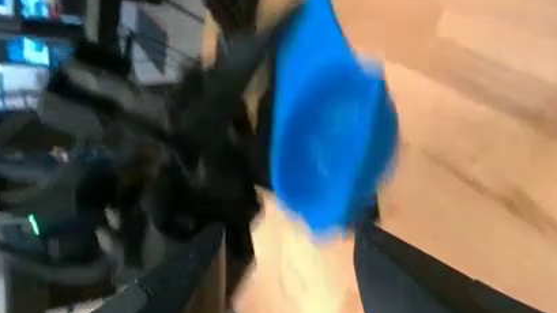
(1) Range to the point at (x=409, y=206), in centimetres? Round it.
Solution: About 32cm.
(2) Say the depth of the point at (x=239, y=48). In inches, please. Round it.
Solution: Maybe 8in.
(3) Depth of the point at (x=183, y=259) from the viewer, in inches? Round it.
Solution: 3in from the camera.
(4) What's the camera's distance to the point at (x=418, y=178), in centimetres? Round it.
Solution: The depth is 31cm.
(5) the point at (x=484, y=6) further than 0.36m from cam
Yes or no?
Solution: No
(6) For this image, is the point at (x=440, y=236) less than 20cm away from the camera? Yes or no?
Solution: No
